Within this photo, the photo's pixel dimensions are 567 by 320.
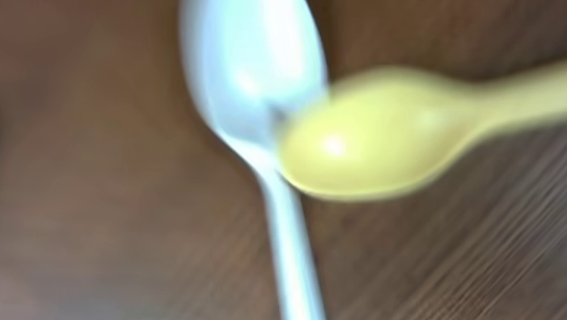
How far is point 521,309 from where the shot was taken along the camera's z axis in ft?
0.437

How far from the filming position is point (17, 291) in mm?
152

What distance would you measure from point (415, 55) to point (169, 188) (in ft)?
0.281

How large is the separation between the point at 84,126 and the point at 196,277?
0.060 m

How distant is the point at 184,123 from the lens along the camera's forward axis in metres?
0.148

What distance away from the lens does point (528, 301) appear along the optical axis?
0.437 feet

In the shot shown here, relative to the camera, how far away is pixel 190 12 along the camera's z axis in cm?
14.9

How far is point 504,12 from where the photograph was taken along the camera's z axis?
13.7 cm

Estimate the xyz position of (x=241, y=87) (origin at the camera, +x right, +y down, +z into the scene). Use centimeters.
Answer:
(-1.3, -2.2, 14.5)

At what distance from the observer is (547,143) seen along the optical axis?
0.134 meters

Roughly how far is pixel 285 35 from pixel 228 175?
4.6 cm

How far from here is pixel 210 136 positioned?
0.147m

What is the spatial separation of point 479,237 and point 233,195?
2.96 inches

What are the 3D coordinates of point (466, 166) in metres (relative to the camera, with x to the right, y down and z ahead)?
(0.055, 0.002, 0.137)

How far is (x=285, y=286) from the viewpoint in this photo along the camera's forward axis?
0.142 metres

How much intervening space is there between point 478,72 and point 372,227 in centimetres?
5.5

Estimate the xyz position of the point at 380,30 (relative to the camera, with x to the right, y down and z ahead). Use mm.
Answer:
(29, -39, 141)

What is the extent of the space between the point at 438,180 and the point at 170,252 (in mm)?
85
